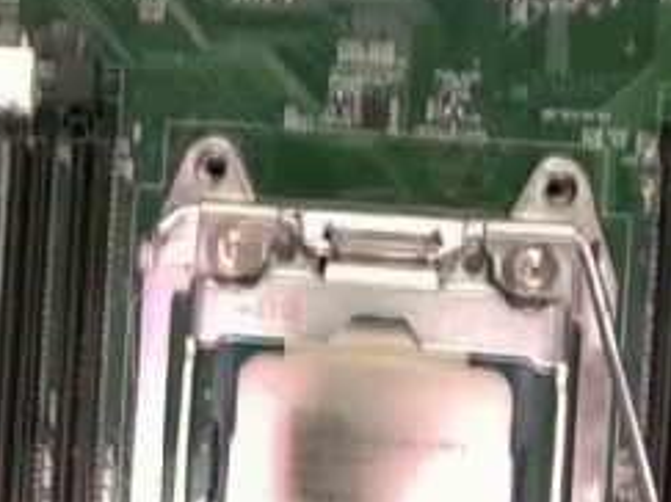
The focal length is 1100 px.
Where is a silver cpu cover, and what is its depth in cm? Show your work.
Position in the image: (387, 362)
Edge pixels: (140, 402), (609, 425)
Size in pixels = √((609 - 140)² + (425 - 402)²) = 470 px
Real size ≈ 7.5 cm
Depth = focal length · real size / size in pixels = 1100 · 7.5 / 470 = 17.6 cm
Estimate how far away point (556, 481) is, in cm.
17.1
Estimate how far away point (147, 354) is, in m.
0.18
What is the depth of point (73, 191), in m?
0.18
